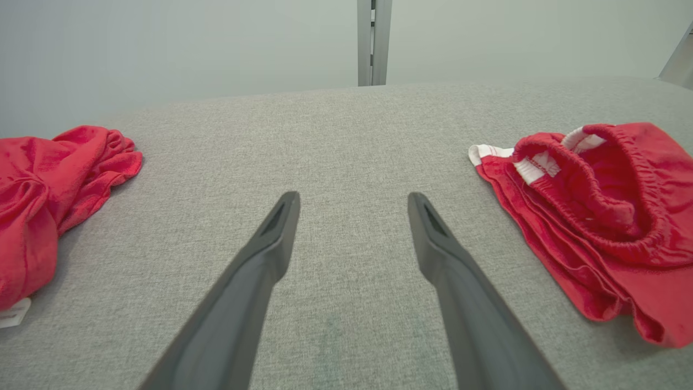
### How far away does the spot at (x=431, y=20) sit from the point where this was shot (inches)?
24.1 in

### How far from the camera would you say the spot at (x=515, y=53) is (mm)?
687 mm

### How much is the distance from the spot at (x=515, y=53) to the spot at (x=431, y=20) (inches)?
10.2 in

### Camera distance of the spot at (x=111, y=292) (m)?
0.164 m

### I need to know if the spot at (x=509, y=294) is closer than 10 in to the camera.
yes

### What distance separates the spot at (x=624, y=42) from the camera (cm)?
70.8 cm

